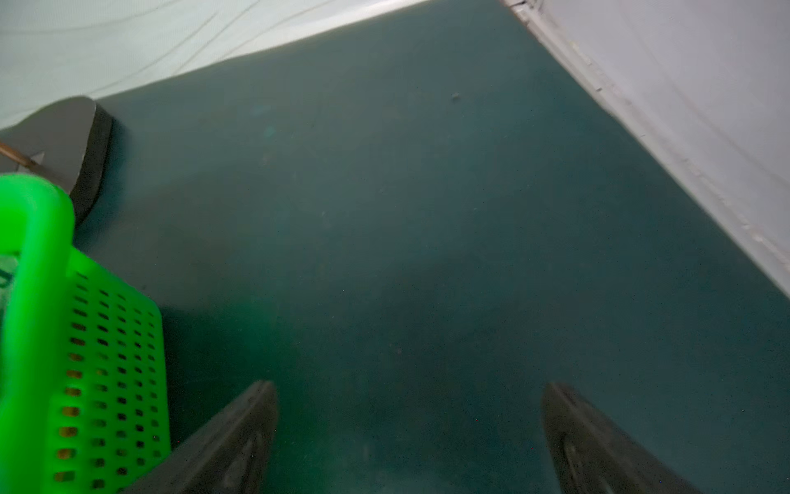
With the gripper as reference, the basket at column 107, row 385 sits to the left.
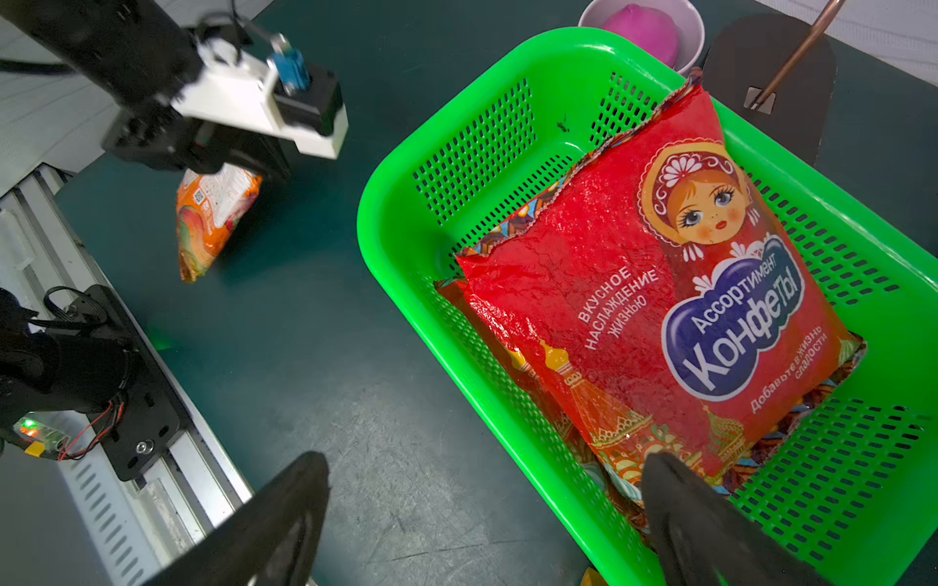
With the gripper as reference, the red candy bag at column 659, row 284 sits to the right.
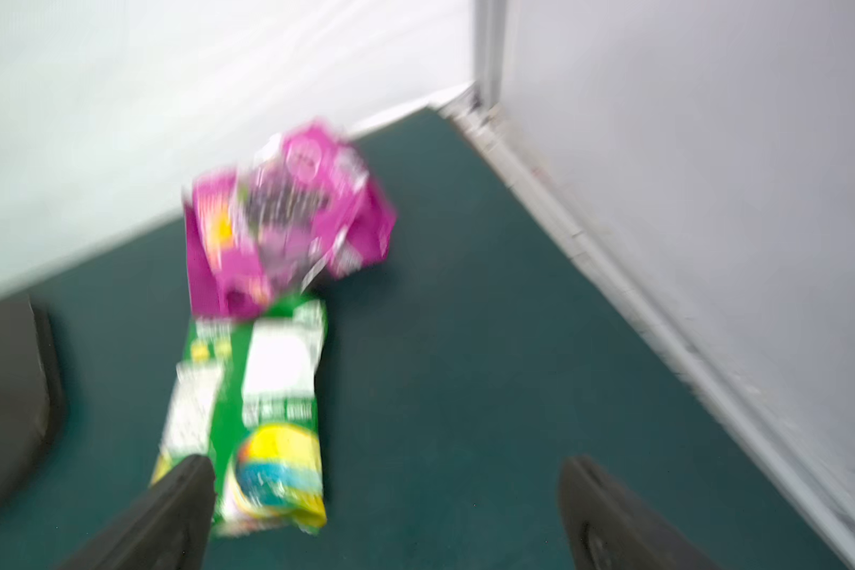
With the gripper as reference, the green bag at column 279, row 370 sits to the left.
